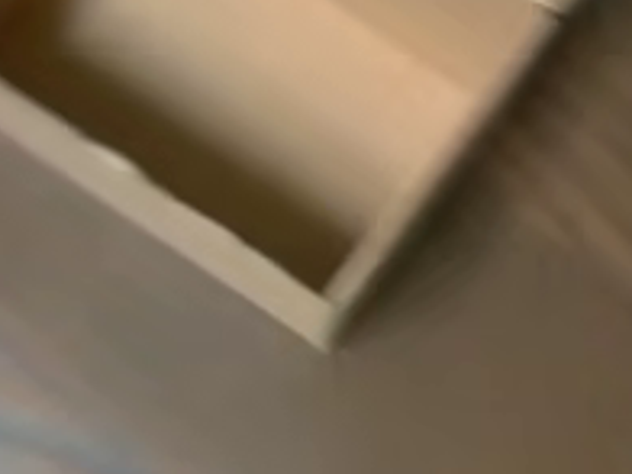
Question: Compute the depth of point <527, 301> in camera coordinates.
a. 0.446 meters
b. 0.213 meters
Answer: a.

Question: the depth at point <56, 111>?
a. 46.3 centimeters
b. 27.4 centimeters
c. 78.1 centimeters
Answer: a.

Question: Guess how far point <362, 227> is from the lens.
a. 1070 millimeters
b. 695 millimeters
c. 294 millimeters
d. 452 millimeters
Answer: d.

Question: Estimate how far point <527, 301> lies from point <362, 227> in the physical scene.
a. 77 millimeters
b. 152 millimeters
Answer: a.

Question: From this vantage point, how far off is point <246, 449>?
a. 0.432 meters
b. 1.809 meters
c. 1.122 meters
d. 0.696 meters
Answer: a.

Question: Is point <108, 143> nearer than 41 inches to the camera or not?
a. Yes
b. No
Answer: a.

